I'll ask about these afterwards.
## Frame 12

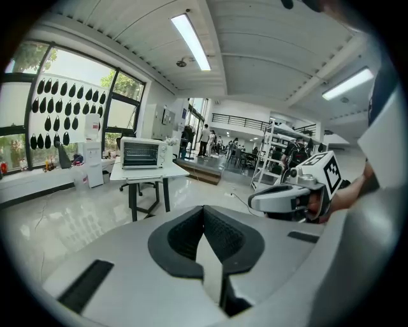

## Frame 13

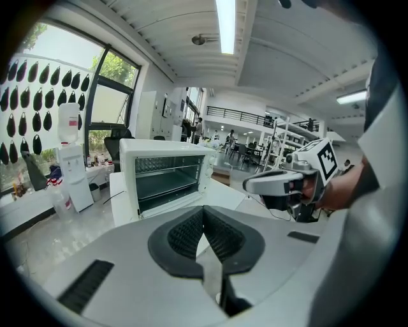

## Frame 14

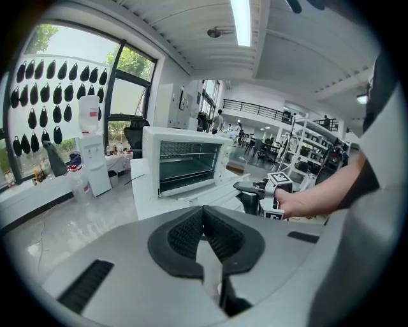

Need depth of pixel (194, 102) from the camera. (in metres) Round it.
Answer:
approximately 3.3 meters
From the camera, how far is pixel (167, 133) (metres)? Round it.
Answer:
approximately 0.3 meters
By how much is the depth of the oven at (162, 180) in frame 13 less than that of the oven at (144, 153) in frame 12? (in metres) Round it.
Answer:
0.4 meters
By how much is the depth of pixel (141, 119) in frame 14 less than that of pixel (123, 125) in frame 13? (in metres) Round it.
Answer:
0.3 meters
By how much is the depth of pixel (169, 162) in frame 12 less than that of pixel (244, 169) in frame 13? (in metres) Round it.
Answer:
2.4 meters
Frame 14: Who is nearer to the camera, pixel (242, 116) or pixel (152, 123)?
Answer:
pixel (152, 123)
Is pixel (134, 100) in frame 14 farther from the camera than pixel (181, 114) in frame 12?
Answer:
no
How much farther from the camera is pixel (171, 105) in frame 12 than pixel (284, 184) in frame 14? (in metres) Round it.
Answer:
3.0 meters
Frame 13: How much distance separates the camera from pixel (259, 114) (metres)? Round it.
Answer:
approximately 4.2 meters
